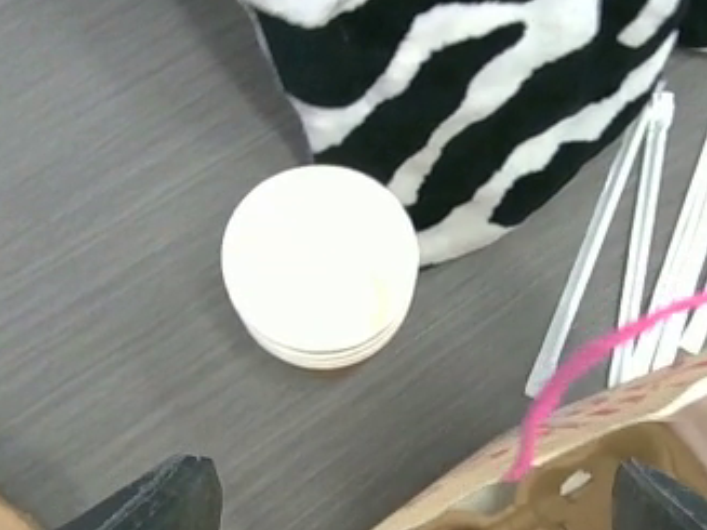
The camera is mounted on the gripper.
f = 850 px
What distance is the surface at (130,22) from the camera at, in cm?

57.9 cm

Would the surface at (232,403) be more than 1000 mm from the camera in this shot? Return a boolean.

False

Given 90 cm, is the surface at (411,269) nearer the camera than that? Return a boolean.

True

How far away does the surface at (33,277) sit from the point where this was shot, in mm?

519 mm

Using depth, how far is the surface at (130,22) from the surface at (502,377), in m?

0.328 m

